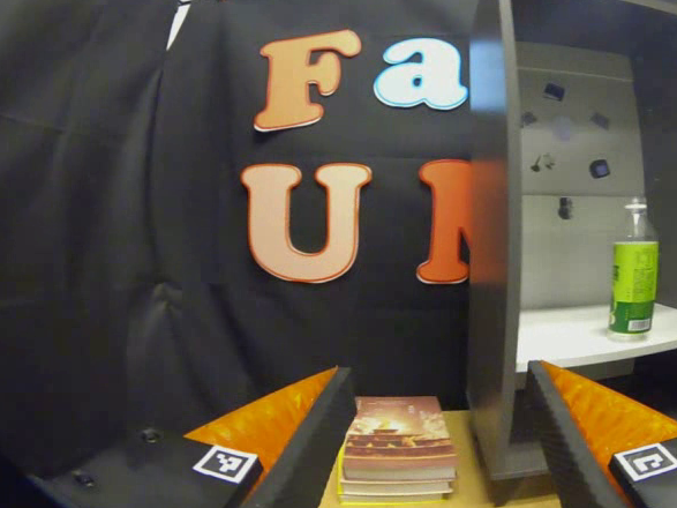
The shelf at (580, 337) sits 42.7 cm from the camera.
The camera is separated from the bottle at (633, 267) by 36.3 cm.
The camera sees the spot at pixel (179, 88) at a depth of 90.5 cm.
